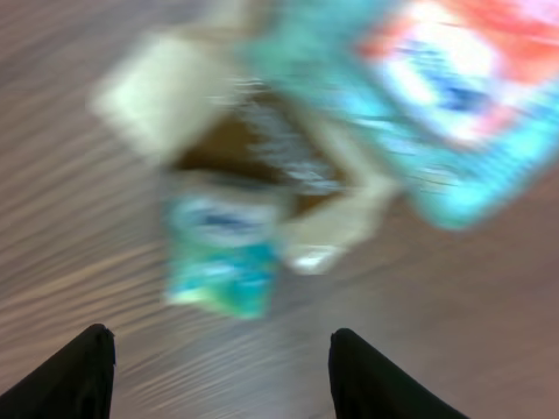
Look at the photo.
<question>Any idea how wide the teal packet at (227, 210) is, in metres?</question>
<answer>around 0.053 m</answer>
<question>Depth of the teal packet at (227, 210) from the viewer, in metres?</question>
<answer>around 0.170 m</answer>
